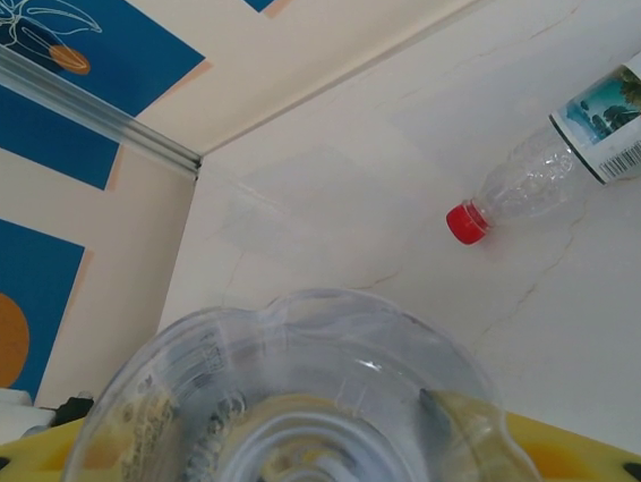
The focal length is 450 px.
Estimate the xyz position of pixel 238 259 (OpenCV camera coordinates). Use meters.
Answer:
(-0.116, 0.026, 0.626)

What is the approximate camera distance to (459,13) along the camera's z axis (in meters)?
0.491

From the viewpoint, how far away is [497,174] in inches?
12.90

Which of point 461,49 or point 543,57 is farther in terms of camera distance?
point 461,49

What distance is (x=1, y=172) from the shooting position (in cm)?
67.1

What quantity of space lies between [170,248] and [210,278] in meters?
0.232

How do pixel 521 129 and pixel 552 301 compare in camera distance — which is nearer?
pixel 552 301

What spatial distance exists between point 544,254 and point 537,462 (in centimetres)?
28.7

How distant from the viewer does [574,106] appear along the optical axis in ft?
0.940

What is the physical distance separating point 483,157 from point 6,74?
72.5 cm

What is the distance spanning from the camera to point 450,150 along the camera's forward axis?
426mm

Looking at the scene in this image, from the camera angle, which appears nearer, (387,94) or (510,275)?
(510,275)

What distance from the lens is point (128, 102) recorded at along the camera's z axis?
0.763m

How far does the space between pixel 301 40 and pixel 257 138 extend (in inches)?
7.16

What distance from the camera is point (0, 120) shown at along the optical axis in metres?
0.681

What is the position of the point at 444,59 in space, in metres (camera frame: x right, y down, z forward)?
(0.130, -0.190, 0.474)

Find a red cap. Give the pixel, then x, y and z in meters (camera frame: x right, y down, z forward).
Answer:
(466,221), at (0.110, -0.014, 0.342)

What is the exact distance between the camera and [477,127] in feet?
1.355
